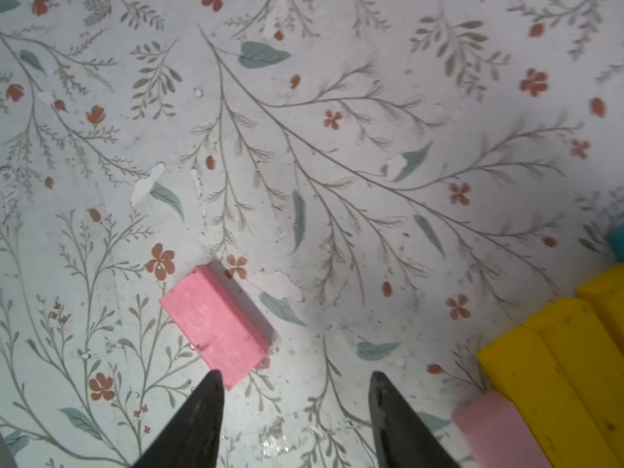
Which direction and how far sideways to align the fingertips with the pink block at 212,321 in millimetres? Answer: left 46 millimeters
Tell me whether the jaws would still fall short of the pink block at 212,321 once pushed 30 millimeters along their axis. Answer: yes
Say whether the arm needs to shift left or right to align with the yellow bar at 519,364. Answer: right
